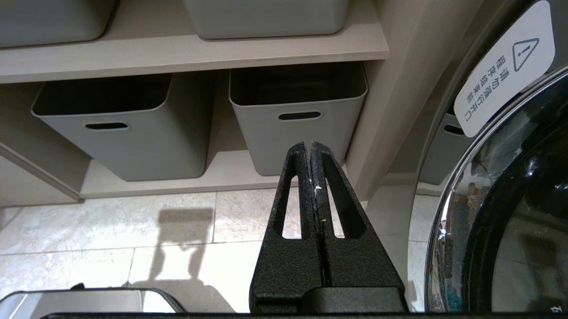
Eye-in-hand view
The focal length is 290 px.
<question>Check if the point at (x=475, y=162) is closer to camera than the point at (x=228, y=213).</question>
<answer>yep</answer>
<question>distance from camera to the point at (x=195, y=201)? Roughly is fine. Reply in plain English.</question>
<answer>Seen from the camera, the point at (x=195, y=201) lies at a depth of 808 millimeters.</answer>
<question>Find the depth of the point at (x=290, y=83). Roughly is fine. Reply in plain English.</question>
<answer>The photo places the point at (x=290, y=83) at a depth of 871 millimeters.</answer>
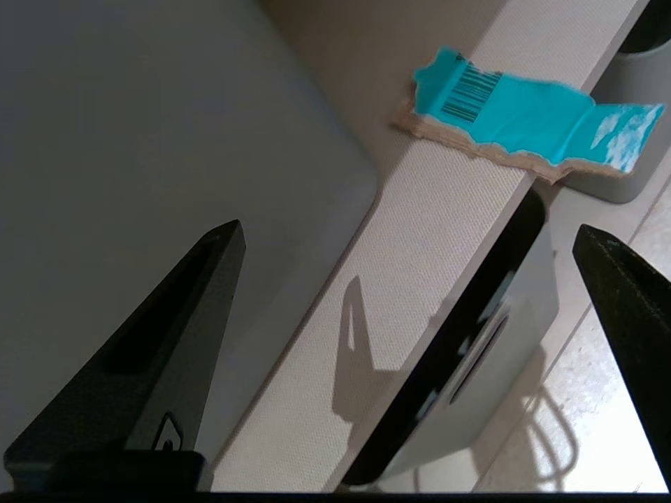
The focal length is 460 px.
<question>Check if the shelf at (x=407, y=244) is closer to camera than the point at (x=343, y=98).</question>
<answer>yep</answer>
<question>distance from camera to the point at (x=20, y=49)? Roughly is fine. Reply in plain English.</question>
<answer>Seen from the camera, the point at (x=20, y=49) lies at a depth of 134 millimeters.</answer>
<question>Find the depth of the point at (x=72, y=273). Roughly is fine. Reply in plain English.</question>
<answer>The photo places the point at (x=72, y=273) at a depth of 168 millimeters.</answer>
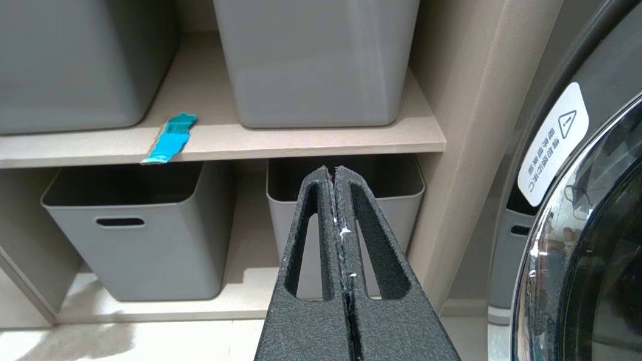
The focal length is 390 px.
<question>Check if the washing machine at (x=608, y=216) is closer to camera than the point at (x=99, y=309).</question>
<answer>yep</answer>
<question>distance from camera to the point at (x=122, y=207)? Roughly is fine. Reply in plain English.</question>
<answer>Seen from the camera, the point at (x=122, y=207) lies at a depth of 623 millimeters.</answer>
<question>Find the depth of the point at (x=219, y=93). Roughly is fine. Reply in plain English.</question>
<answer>The photo places the point at (x=219, y=93) at a depth of 659 millimeters.</answer>
